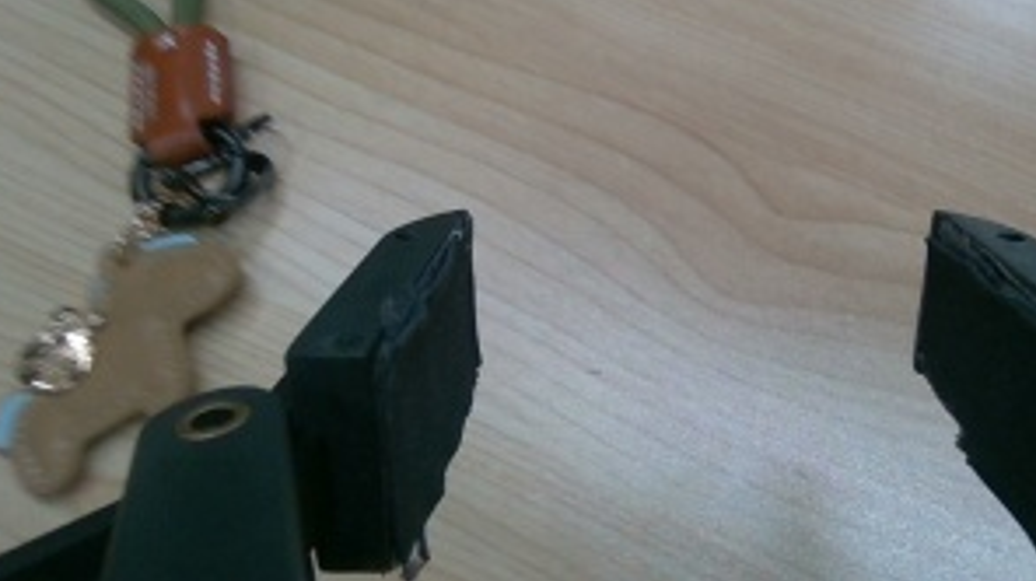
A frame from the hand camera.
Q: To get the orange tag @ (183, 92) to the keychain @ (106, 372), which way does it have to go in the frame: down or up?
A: down
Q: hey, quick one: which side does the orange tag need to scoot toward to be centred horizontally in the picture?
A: right
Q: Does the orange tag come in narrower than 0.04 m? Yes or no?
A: yes
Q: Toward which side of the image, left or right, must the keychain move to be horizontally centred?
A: right
